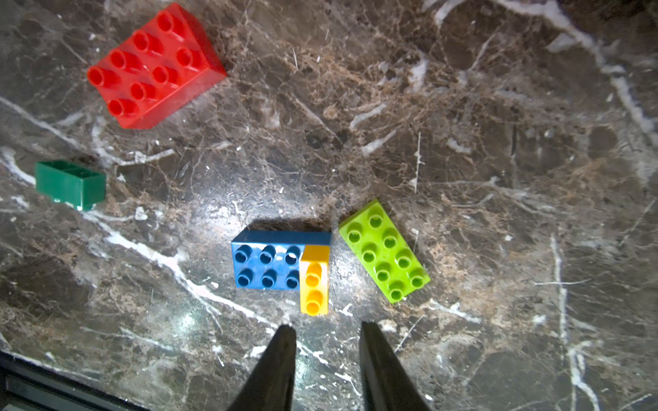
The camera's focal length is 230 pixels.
Input: If a tracker's offset is estimated x minus true x (rightward positive), and it put the estimate on the blue brick located at (266, 251) when the truth was the lime-green brick located at (368, 232), is the offset positive or negative?
Output: negative
Input: If this photo were flipped left to right, would the blue brick located at (266, 251) appear to the left or right of the lime-green brick located at (368, 232)?
Output: right
